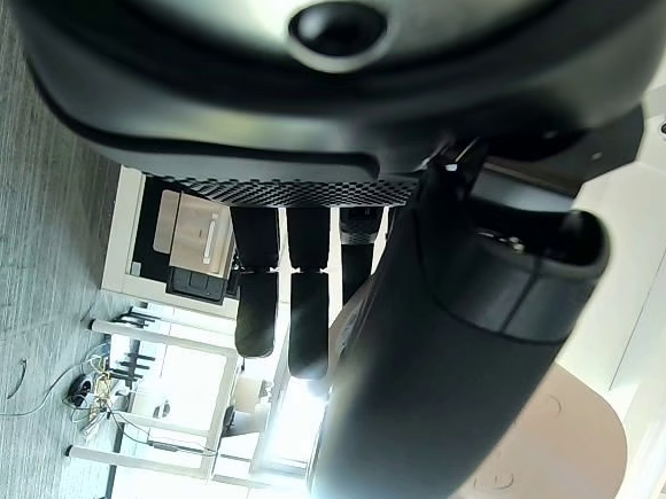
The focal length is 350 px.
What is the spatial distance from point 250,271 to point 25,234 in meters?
1.386

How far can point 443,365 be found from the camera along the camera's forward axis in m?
0.064

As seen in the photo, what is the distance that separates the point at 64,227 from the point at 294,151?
161.6 cm

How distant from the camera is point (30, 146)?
1089 mm

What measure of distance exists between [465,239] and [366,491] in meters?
0.071

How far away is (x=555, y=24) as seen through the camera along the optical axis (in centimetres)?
4.2

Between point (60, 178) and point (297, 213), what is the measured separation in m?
1.470

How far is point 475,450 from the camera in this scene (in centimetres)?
7.3

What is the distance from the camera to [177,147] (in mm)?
57

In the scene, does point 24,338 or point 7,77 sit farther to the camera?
point 24,338

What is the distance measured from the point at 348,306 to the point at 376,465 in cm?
7.0

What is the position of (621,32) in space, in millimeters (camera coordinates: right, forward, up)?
(34, 41, 25)

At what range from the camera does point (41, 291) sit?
126.3 cm

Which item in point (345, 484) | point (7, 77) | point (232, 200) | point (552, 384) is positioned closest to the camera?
point (345, 484)

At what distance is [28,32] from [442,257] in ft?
0.216

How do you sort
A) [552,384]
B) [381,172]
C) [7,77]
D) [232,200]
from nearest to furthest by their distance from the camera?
1. [381,172]
2. [232,200]
3. [552,384]
4. [7,77]

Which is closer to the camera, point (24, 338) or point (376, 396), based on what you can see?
point (376, 396)

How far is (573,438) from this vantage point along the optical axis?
172 millimetres

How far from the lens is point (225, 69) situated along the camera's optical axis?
0.047 metres

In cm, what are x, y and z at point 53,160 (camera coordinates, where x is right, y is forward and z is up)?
(-94.8, 119.3, 30.2)

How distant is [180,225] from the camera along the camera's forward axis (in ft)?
4.574

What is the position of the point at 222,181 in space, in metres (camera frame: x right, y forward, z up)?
(-0.024, 0.076, 0.015)

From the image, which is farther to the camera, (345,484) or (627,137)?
(345,484)
